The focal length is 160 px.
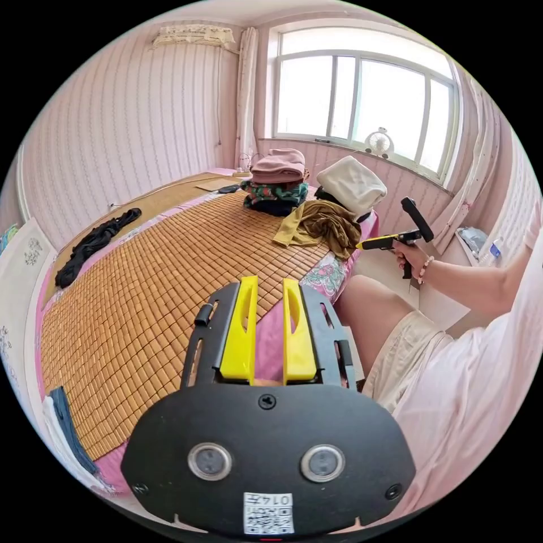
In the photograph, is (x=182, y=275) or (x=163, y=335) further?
(x=182, y=275)

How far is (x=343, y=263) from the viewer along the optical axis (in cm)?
55.2

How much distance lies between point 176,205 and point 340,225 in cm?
102.4

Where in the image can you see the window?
(362,96)

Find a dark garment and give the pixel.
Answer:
[93, 246]

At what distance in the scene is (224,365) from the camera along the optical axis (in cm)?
6.3

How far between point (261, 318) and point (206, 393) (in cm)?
33.5

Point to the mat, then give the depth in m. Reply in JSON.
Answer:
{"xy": [159, 294], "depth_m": 0.411}

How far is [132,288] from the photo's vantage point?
416mm

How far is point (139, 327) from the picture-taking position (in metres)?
0.330

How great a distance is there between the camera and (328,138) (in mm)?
1280

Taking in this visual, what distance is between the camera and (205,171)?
1.628m

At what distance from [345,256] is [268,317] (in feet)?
1.222

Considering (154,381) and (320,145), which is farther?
(320,145)

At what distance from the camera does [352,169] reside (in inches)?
24.64

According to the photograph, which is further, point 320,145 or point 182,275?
point 320,145

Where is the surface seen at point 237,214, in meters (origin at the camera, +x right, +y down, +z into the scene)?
(-0.179, -0.319, 0.762)

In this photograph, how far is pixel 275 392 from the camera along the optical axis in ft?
0.160

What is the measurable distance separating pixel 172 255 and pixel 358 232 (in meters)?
0.763

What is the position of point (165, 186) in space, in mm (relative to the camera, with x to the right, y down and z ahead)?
(-1141, -958, 1295)
